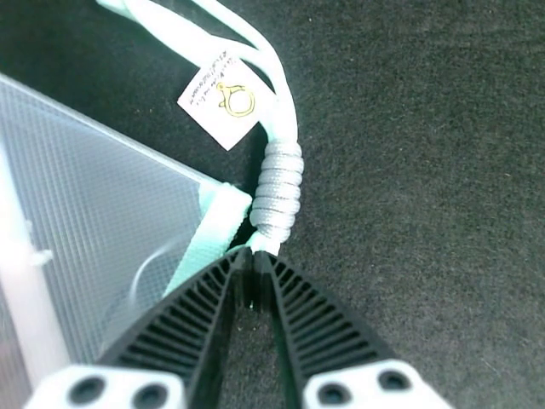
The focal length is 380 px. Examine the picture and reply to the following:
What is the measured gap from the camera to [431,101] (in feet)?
0.55

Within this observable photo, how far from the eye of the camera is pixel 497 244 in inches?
6.36

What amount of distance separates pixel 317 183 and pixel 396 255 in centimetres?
4.3

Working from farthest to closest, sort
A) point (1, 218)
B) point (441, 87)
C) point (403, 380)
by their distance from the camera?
point (441, 87), point (1, 218), point (403, 380)

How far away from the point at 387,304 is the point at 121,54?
0.481ft

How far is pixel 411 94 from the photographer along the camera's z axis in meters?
0.17

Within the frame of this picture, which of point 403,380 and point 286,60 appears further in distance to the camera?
point 286,60

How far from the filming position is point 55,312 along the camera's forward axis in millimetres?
138

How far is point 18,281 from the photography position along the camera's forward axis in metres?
0.14

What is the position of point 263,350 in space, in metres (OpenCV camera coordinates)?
(-0.007, 0.055, 0.144)

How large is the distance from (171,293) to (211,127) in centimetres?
7.6

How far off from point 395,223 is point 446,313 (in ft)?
0.13

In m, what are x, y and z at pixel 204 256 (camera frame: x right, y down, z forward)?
(-0.029, 0.019, 0.143)

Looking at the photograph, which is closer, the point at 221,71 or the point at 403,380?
the point at 403,380

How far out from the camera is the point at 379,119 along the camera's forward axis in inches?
6.48

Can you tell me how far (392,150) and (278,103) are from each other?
0.05m

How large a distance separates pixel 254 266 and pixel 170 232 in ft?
0.13

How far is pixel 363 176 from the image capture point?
160 mm

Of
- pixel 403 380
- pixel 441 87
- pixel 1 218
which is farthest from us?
pixel 441 87

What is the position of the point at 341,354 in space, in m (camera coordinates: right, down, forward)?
(0.013, 0.033, 0.086)

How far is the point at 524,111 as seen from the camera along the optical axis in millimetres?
173

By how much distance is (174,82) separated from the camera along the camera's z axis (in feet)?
0.52

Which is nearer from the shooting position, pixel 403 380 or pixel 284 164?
pixel 403 380
